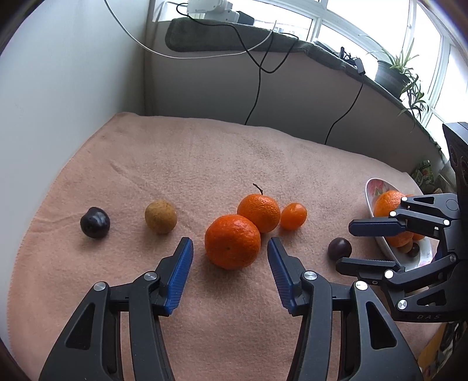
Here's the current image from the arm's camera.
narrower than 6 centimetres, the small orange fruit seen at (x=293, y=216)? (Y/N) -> Y
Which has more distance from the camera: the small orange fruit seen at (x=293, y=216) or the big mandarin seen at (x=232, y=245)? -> The small orange fruit, by depth.
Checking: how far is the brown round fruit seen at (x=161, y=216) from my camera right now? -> It's 13.0 centimetres away.
